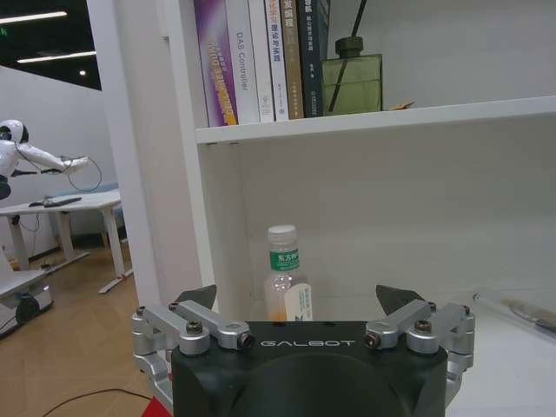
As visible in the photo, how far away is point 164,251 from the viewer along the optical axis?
734 mm

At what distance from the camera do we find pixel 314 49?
1.454 ft

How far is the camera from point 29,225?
3566 mm

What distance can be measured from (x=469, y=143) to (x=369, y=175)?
186 millimetres

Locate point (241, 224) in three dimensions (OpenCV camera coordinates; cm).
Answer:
(-7.0, 2.4, 64.2)

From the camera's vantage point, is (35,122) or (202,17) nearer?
(202,17)

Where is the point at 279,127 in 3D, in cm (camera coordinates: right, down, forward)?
(0.1, -10.2, 41.4)

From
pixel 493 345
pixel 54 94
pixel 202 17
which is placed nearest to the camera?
pixel 202 17

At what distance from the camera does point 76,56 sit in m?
5.190

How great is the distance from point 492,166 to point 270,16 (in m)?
0.474

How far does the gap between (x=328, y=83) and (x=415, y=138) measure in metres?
0.220

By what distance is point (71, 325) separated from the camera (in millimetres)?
2241

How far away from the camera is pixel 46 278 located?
10.333 ft

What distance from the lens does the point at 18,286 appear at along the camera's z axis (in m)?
2.264

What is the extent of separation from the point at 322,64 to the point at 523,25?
0.373 meters

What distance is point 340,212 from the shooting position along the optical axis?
0.668m

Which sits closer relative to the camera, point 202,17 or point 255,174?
point 202,17

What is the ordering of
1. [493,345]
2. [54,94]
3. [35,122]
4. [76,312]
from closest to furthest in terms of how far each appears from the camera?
[493,345]
[76,312]
[35,122]
[54,94]

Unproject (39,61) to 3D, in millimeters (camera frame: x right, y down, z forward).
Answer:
(-3481, -2193, 4952)

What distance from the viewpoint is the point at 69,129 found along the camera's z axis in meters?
4.334

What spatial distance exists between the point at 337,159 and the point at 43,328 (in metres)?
2.460

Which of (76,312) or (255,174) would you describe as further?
(76,312)

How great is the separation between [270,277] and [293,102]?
24.1cm
